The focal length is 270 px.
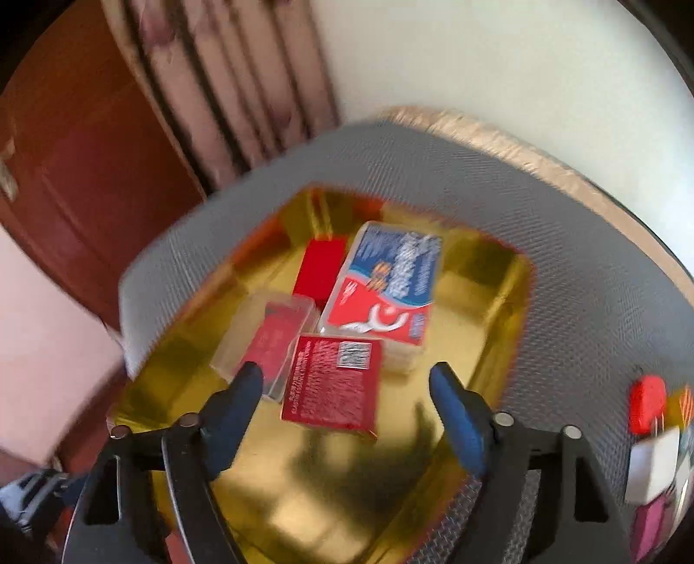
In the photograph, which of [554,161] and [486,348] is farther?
[554,161]

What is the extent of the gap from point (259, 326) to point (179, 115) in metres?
0.592

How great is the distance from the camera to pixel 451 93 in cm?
35.8

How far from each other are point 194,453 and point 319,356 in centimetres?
7.8

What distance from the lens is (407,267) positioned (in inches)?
6.30

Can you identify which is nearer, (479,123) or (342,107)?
(479,123)

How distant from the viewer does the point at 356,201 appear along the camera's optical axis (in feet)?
0.644

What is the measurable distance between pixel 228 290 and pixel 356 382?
0.380ft

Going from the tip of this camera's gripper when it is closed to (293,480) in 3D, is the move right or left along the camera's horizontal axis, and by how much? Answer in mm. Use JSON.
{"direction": "left", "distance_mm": 32}

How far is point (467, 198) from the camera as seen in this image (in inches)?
9.80

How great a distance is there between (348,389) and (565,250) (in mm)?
243

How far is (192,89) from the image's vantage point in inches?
15.59

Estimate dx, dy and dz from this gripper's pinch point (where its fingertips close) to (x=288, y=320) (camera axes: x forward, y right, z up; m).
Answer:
(0.038, -0.037, 0.020)

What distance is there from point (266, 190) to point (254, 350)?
22.8 cm

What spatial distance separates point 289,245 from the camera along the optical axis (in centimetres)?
21.3

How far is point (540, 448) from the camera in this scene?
0.182ft

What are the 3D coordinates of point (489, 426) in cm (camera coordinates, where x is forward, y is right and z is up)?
(6.7, 4.4, -4.0)

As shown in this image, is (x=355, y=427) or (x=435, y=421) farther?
(x=435, y=421)

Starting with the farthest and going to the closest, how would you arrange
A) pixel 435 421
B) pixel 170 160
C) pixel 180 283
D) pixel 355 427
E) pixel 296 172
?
pixel 170 160, pixel 296 172, pixel 180 283, pixel 435 421, pixel 355 427

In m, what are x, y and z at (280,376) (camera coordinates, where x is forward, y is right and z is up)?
(0.149, -0.037, -0.048)

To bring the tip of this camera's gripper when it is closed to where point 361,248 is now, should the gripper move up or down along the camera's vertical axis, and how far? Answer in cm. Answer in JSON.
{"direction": "up", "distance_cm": 6.7}

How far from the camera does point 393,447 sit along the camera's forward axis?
13.7 cm

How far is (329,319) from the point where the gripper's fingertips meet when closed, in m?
0.031

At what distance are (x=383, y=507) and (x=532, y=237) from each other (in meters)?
0.253

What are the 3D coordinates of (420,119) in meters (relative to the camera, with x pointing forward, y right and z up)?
(0.365, 0.126, 0.291)

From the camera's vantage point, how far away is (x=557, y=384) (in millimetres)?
136

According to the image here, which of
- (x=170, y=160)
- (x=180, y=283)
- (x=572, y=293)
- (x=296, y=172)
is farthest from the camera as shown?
(x=170, y=160)
